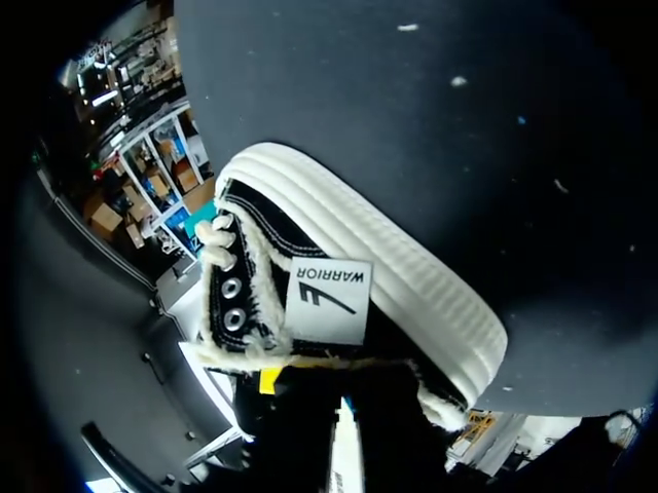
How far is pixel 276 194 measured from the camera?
0.366 ft

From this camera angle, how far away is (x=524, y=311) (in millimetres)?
65

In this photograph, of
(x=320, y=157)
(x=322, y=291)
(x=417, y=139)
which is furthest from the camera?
(x=320, y=157)

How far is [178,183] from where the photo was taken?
199.5cm

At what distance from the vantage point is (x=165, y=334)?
2684 millimetres

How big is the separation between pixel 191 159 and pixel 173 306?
261.8 cm

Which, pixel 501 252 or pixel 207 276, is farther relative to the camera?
pixel 207 276

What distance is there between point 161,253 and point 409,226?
4.070 m

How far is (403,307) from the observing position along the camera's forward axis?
3.28 inches

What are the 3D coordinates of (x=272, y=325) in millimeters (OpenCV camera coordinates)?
(-30, 27, 87)

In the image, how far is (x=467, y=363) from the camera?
73 mm

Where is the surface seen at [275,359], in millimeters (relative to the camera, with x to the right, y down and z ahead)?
(-28, 40, 78)

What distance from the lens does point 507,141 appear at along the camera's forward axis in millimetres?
39

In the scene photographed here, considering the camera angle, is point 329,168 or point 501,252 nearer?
point 501,252

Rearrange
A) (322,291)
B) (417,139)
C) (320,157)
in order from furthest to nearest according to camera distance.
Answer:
(320,157), (322,291), (417,139)

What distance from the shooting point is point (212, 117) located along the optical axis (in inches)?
7.93

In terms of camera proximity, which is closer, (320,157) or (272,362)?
(272,362)

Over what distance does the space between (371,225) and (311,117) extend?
6.4cm

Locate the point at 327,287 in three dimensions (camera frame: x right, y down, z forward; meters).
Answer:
(-0.006, 0.010, 0.089)

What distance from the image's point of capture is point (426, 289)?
8.5 cm

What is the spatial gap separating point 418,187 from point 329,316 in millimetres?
62

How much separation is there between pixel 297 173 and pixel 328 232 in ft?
0.144

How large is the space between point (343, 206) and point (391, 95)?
0.060 metres
